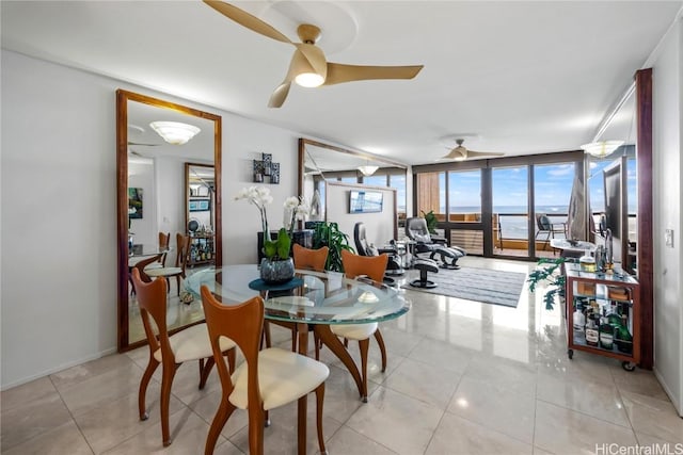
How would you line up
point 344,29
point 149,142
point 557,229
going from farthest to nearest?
point 557,229 → point 149,142 → point 344,29

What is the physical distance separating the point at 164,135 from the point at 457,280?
463 centimetres

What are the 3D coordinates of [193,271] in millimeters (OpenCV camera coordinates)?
(-1470, 435, 2938)

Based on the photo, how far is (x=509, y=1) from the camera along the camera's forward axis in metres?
1.65

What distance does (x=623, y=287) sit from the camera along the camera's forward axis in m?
2.26

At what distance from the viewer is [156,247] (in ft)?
9.43

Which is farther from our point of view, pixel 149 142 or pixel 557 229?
pixel 557 229

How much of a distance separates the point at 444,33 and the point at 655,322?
8.34 feet

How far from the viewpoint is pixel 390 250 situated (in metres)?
5.82

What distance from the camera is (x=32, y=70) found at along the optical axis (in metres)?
2.20

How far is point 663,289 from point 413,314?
6.83ft

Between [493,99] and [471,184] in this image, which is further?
[471,184]

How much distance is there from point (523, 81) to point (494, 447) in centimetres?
290

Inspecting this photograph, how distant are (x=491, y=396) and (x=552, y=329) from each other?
5.20 feet

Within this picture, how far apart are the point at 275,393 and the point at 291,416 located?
633mm

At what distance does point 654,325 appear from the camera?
7.06 ft

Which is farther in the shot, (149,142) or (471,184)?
(471,184)

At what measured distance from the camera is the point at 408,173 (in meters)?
7.98

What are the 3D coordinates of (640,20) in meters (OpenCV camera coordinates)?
(1.86, -1.29, 1.84)

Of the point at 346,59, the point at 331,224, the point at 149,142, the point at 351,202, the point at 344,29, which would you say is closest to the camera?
the point at 344,29

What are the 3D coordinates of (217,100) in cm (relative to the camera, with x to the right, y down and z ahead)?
(-132, -135, 313)

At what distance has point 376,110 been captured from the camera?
139 inches

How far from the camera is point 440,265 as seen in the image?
20.4 ft
